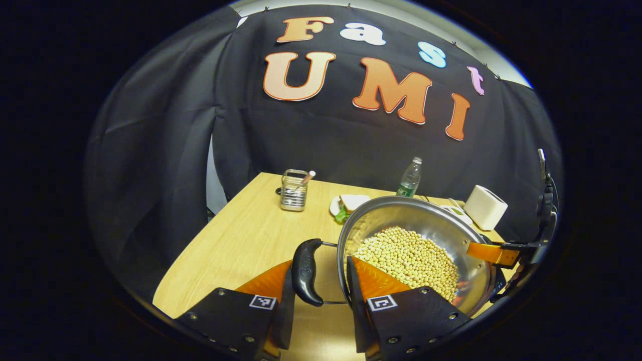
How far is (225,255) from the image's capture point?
0.832 ft

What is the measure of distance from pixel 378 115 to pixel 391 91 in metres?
0.15

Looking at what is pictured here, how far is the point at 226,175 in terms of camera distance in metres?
0.73

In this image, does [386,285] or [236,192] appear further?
[236,192]

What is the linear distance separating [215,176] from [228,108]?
40.0 cm

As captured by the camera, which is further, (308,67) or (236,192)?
(236,192)

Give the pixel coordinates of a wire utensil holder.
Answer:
(294,190)

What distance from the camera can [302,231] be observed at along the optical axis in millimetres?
379

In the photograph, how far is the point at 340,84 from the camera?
0.55 meters

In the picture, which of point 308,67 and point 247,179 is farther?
point 247,179

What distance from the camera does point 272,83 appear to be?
1.856 feet

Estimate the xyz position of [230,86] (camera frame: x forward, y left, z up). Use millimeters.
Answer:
(548, 443, 532)

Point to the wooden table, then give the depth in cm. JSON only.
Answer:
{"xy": [241, 240], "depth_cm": 30.4}

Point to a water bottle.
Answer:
(410,178)

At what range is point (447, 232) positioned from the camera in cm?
20.5

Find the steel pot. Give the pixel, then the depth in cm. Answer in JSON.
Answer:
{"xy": [416, 220], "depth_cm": 23.4}

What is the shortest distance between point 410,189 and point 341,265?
0.45 meters

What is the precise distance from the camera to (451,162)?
665 mm

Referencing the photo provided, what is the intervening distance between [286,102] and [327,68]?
10.02 inches

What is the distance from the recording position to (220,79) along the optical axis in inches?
19.79

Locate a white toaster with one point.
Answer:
[484,206]

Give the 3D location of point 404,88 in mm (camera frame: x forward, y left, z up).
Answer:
(525, -369, 478)
